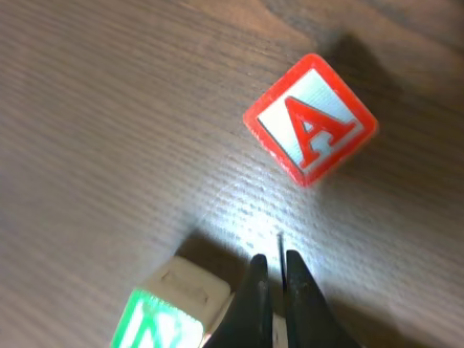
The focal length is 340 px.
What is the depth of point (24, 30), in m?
0.153
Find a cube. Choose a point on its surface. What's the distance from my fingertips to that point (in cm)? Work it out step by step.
Where the fingertips would meet: pixel (266, 282), depth ≈ 9.5 cm
Cube: pixel (310, 122), depth ≈ 10.1 cm
Forward = object depth - fingertip depth = 10.1 - 9.5 = 0.6 cm
Right of the fingertips ≈ 1.3 cm
Down from the fingertips ≈ -4.5 cm
Distance = √(forward² + right² + down²) = √(0.6² + 1.3² + (-4.5)²) = 4.7 cm
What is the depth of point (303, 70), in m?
0.100
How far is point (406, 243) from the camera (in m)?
0.127
